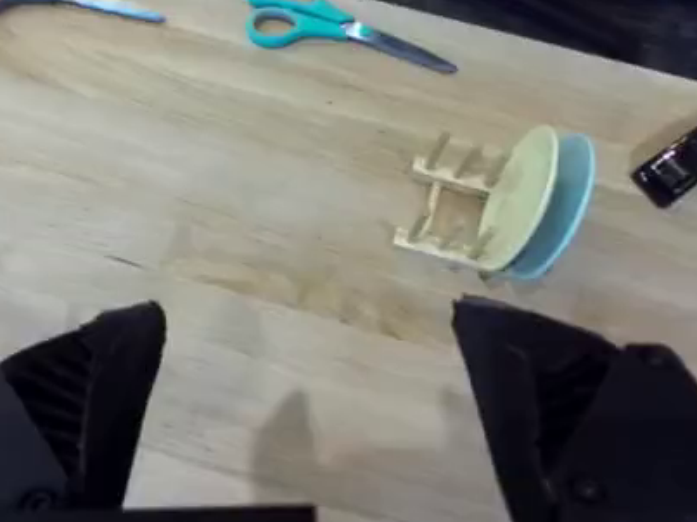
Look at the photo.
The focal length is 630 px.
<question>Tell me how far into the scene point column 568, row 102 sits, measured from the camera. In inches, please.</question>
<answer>23.3</answer>
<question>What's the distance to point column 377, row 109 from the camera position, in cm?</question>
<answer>57.3</answer>
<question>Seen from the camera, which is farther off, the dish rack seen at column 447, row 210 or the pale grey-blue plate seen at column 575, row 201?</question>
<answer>dish rack</answer>
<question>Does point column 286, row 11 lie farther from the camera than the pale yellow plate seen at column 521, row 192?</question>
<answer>Yes</answer>
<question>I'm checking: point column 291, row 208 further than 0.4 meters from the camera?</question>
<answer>Yes</answer>
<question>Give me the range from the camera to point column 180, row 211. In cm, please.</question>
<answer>52.5</answer>
